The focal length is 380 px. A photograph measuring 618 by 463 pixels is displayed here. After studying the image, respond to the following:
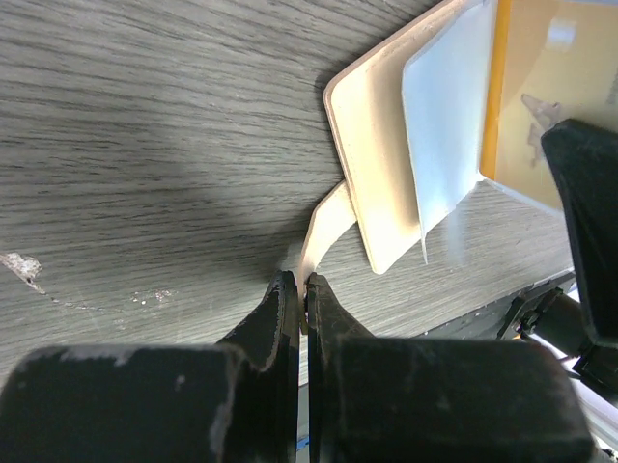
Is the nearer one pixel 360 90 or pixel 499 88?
pixel 360 90

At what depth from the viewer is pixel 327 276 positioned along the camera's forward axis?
173 millimetres

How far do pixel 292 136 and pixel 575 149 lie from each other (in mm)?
100

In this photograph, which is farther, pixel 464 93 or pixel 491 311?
pixel 491 311

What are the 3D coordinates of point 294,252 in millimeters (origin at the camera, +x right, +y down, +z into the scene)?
(-6, 7, 151)

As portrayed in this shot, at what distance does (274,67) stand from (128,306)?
0.084m

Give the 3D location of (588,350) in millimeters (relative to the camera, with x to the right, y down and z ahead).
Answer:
(311, 131, 419)

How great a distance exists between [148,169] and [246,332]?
0.050 m

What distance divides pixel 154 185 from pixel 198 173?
1.2cm

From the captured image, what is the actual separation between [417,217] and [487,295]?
203mm

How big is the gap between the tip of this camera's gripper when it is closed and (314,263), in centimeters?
0.8

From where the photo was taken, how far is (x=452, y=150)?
170 mm

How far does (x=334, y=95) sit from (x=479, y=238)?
7.34 inches

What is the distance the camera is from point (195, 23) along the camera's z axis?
8.8cm

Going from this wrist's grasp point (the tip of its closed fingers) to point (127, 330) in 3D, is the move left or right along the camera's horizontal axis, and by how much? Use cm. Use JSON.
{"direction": "left", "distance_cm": 5.5}

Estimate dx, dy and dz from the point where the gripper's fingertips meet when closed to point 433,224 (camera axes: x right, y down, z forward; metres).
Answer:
(0.067, -0.023, 0.046)

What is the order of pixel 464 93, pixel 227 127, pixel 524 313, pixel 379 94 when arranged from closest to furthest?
pixel 227 127
pixel 379 94
pixel 464 93
pixel 524 313

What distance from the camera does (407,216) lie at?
7.01 inches

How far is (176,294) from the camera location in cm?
12.5

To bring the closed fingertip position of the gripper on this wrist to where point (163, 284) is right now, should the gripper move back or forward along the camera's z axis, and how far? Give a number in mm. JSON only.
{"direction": "back", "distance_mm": 29}

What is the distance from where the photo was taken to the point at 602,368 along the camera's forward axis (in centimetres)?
40.2

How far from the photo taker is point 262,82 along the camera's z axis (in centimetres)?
10.6

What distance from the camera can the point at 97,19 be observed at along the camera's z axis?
77 millimetres

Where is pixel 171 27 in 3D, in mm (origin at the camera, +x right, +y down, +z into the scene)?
(-31, -47, 85)

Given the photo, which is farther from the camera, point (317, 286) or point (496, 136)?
point (496, 136)

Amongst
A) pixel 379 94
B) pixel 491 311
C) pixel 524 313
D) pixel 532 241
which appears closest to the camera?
pixel 379 94

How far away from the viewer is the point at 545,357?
3.3 centimetres
